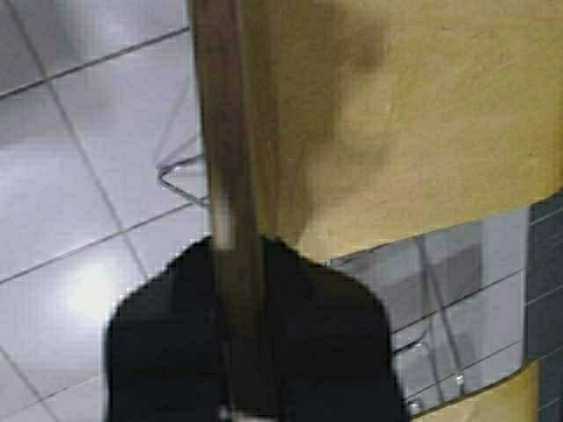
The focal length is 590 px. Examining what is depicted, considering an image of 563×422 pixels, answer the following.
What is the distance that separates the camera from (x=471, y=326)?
137.4 cm

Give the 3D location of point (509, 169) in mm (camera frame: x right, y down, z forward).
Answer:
(258, -66, 667)

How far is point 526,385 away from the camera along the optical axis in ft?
2.990

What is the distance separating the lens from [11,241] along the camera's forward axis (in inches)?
36.82

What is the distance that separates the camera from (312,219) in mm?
622

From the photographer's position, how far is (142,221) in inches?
39.61

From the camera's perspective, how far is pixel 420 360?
4.455 ft

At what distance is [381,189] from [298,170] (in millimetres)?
111

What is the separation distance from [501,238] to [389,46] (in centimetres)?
85.9

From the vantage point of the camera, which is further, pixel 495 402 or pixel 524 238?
pixel 524 238

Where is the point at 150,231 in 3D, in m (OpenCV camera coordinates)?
(-0.233, 0.008, 1.020)

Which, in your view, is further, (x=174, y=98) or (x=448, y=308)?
(x=448, y=308)

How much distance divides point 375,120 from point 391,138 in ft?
0.102

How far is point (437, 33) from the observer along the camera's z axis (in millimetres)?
566

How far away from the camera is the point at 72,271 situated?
99.9cm

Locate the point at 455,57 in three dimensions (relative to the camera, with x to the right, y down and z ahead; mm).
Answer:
(170, -169, 581)

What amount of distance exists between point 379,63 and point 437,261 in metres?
0.747

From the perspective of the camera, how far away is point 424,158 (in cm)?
63.8

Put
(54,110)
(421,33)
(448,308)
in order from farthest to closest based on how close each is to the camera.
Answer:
1. (448,308)
2. (54,110)
3. (421,33)

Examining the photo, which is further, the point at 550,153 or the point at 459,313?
the point at 459,313

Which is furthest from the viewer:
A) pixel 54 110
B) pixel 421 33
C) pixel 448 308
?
pixel 448 308

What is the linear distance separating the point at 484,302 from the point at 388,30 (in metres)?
0.953

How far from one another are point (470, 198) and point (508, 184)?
0.154ft
